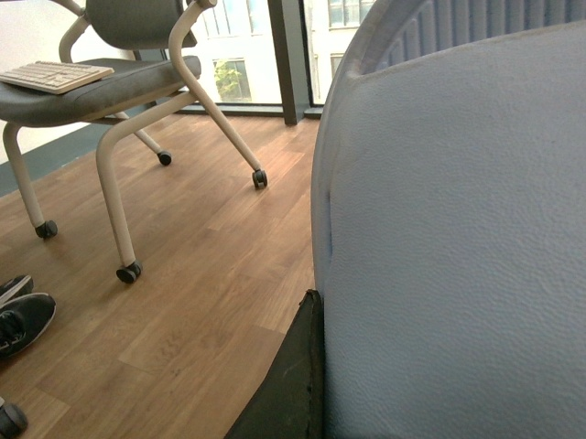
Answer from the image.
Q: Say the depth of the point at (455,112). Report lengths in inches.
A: The point at (455,112) sits about 2.9 inches away.
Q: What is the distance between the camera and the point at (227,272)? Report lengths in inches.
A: Maybe 36.7 inches.
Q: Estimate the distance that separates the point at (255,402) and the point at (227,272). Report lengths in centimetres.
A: I get 88.9 centimetres.
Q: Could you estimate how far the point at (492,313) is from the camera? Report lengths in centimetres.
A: It's about 6.2 centimetres away.
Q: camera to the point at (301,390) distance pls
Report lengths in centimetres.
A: It's 6.5 centimetres away.
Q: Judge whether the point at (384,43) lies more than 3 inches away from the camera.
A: Yes
